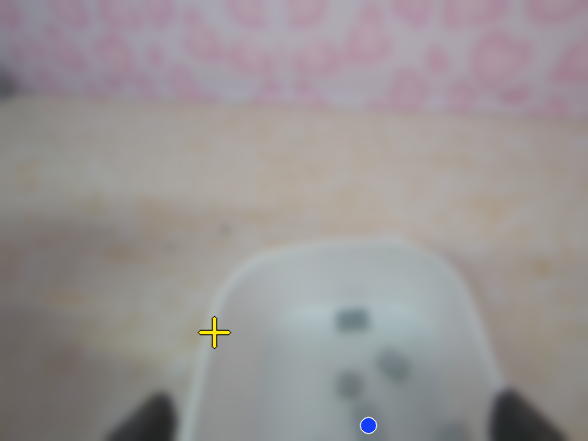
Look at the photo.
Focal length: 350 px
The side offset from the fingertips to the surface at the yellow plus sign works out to 3 inches left.
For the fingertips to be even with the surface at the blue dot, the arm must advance 3 inches.
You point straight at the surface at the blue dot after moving 1 inch right and 5 inches down.
